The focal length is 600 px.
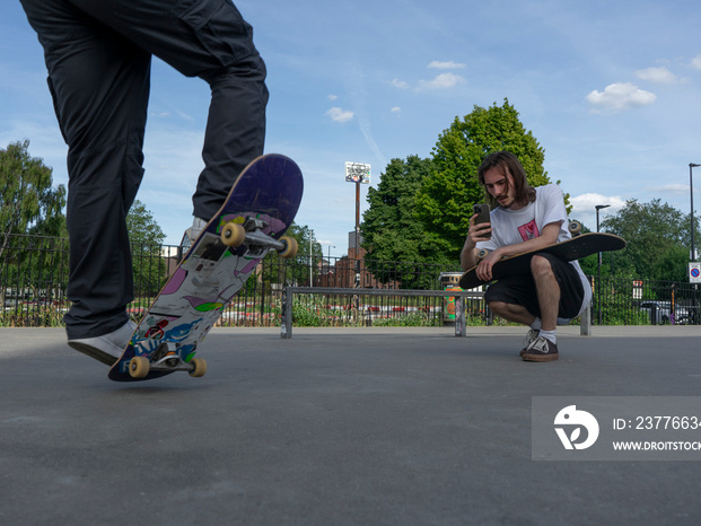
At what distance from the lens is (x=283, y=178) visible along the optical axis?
82.7 inches

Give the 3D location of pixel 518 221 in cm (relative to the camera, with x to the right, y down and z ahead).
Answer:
(116, -29, 412)

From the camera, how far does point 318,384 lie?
2563 millimetres

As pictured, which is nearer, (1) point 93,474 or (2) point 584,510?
(2) point 584,510

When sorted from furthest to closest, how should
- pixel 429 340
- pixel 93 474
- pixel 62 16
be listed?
pixel 429 340
pixel 62 16
pixel 93 474

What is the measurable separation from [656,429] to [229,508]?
125 cm

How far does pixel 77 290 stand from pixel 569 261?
10.1ft

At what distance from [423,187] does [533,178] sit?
4782mm

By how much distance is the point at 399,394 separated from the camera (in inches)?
89.8

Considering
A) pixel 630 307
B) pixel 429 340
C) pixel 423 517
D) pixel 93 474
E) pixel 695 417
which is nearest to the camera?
pixel 423 517

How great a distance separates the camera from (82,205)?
7.55 ft

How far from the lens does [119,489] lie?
1129 millimetres

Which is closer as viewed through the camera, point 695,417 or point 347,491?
point 347,491

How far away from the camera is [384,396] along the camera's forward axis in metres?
2.22

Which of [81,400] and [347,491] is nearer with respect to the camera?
[347,491]

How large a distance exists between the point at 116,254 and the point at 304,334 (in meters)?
5.79

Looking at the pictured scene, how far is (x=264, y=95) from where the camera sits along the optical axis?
2.26 m

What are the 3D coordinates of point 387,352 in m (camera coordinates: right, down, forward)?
(0.27, 0.65, 4.33)

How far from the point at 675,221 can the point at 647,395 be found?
72.3 metres

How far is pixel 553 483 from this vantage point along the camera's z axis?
1187mm

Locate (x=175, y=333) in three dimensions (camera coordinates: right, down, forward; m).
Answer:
(-0.66, 0.27, 2.26)

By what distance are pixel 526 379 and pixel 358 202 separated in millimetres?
22256

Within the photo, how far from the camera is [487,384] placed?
258cm
